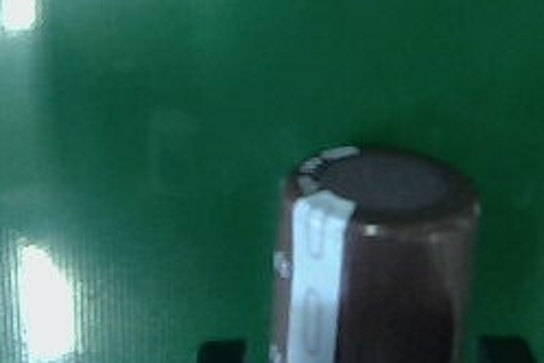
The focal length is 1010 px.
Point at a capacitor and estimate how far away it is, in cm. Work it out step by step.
Location: (379, 221)
Opposite edges: (274, 325), (461, 347)
Span in pixels = sqrt((461 - 274)**2 + (347 - 325)**2) = 188 px
Real span ~ 2.9 cm
Distance = focal length * real span / span in pixels = 1010 * 2.9 / 188 = 15.6 cm
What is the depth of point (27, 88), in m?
0.17
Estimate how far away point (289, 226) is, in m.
0.15
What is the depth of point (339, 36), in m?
0.17
